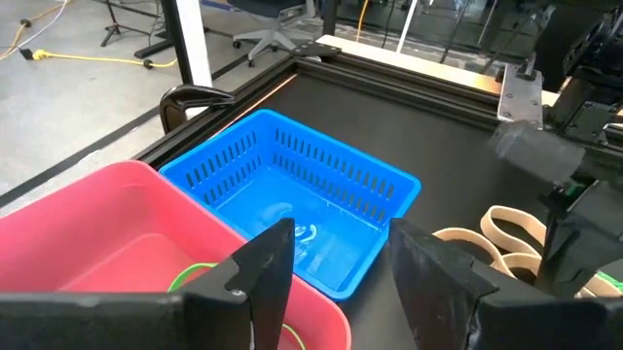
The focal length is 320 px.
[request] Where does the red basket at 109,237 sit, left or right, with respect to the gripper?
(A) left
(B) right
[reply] A
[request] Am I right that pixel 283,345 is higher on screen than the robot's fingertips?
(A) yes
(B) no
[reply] B
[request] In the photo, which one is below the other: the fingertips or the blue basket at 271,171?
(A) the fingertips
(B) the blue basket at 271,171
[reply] A
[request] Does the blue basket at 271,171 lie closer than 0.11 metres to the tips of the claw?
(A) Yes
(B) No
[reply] B
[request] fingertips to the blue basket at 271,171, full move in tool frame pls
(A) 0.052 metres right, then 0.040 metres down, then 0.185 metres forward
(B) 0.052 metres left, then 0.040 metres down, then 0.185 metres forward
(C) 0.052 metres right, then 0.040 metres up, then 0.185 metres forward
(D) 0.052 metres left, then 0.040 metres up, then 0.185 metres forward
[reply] B
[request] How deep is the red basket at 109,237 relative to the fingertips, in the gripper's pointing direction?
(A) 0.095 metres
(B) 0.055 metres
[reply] A
